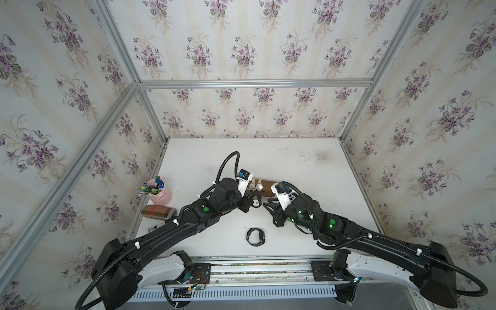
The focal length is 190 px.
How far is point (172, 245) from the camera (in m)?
0.490
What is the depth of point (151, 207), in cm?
88.6
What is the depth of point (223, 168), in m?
0.562
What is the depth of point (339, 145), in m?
1.188
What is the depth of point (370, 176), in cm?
102.3
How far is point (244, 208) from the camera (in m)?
0.675
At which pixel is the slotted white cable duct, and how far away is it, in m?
(326, 290), 0.712 m
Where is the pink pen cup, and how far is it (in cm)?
(159, 194), 84.7 cm
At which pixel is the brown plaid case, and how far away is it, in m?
(155, 212), 0.871 m
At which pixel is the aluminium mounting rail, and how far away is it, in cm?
(225, 271), 75.6 cm
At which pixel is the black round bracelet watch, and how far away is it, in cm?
(262, 234), 79.8 cm
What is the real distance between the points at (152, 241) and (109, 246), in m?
0.082
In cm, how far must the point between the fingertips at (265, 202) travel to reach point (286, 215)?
11.5
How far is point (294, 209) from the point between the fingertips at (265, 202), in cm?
13.5
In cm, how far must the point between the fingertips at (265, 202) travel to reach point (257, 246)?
21.1
